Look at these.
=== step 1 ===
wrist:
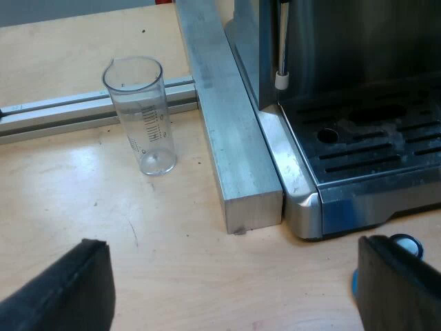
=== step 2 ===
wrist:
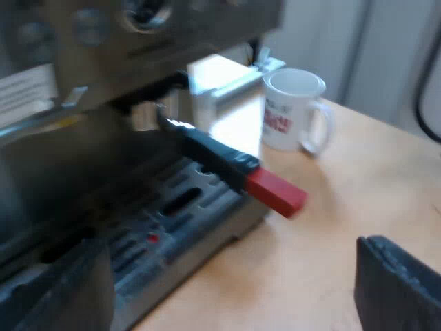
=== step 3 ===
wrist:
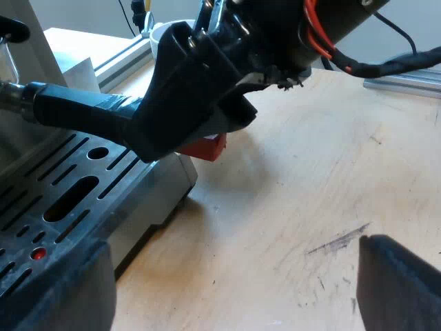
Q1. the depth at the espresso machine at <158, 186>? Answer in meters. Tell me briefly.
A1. Around 0.357 m.

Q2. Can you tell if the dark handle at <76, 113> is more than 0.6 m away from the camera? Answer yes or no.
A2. No.

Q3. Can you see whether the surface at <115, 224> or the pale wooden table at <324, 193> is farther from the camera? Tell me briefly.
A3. The farther one is the pale wooden table at <324, 193>.

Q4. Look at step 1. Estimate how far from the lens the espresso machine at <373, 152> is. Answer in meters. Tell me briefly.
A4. Estimated at 0.364 m.

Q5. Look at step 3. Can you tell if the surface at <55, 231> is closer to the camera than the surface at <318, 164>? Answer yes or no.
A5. Yes.

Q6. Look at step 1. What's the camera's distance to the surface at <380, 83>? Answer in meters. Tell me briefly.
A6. It's about 0.424 m away.

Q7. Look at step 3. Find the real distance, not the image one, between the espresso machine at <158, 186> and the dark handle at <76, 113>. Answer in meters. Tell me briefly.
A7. Roughly 0.118 m.

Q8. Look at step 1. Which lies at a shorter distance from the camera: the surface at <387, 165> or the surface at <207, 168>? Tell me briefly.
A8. The surface at <387, 165>, I think.

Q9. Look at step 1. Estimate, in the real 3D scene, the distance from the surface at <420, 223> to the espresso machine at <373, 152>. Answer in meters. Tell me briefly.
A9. 0.081 m

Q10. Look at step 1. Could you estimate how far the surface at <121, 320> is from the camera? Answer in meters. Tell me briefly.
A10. Depth: 0.338 m.

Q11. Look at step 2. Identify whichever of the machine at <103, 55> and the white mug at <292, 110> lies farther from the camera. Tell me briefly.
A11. Farther: the white mug

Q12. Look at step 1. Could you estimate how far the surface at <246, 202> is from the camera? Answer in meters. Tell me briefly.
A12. Maybe 0.353 m.

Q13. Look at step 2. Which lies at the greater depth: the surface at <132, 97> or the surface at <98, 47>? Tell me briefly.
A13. The farther one is the surface at <132, 97>.

